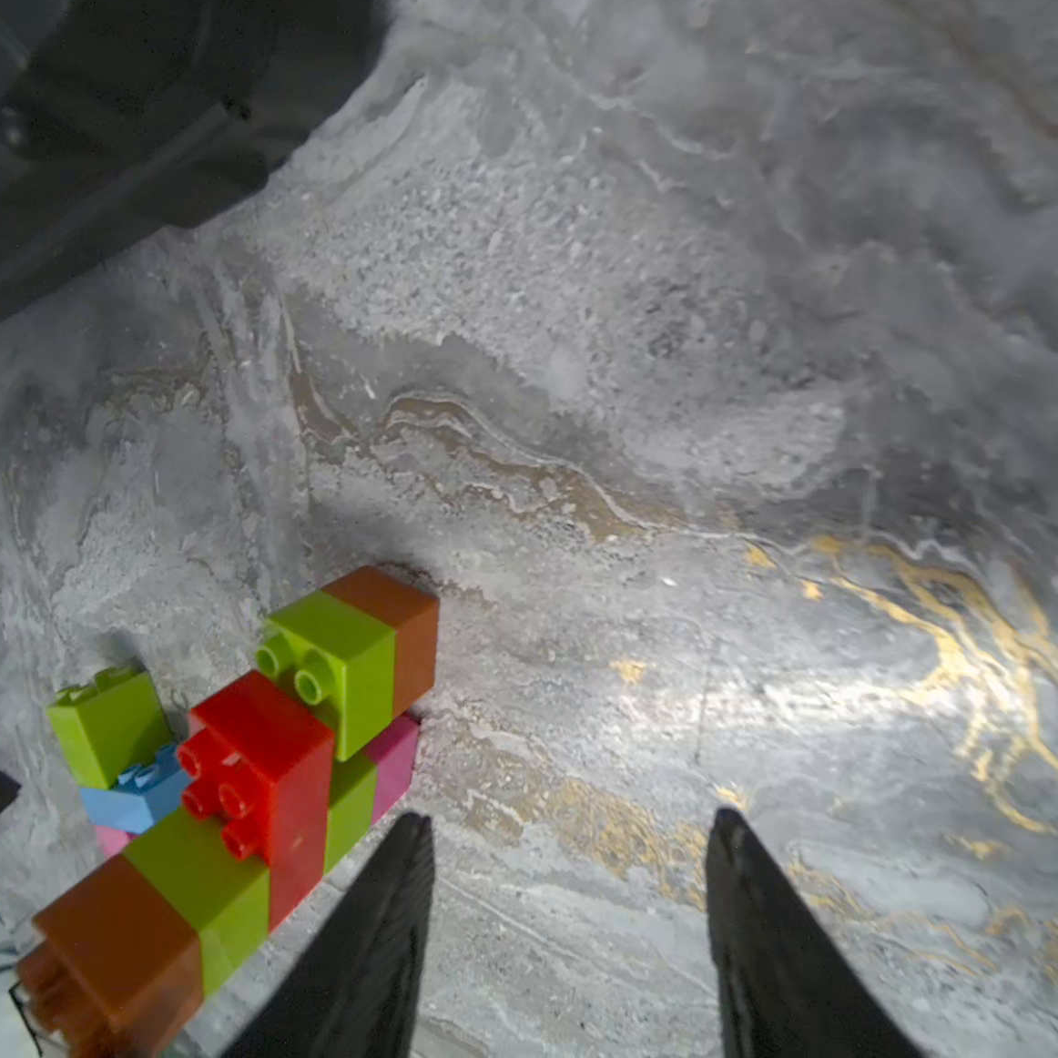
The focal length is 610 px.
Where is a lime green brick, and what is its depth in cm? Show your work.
Position in the image: (213, 889)
Edges: (168, 815), (249, 955)
Size in the image = √((249 - 168)² + (955 - 815)²) = 162 px
Actual size ≈ 4.0 cm
Depth = focal length · actual size / size in the image = 610 · 4.0 / 162 = 15.1 cm
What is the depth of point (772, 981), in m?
0.07
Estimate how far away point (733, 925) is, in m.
0.08
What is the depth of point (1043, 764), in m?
0.12
